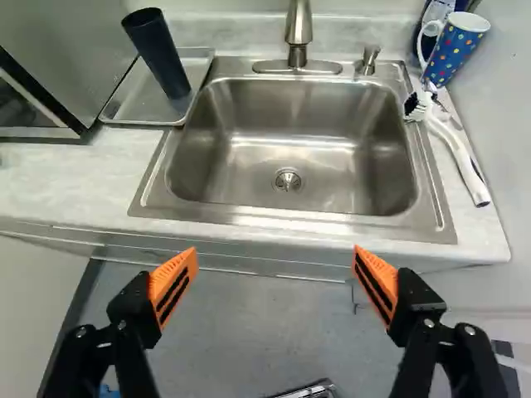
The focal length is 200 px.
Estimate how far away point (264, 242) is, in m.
0.38
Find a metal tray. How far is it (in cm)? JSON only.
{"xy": [138, 101], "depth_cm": 54.4}
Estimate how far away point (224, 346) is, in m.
1.02
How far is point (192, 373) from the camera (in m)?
0.97
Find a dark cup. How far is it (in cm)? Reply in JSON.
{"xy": [144, 25], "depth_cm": 38.4}
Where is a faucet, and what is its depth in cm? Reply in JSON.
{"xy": [297, 35], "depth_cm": 33.3}
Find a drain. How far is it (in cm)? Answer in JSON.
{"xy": [288, 182], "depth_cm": 67.2}
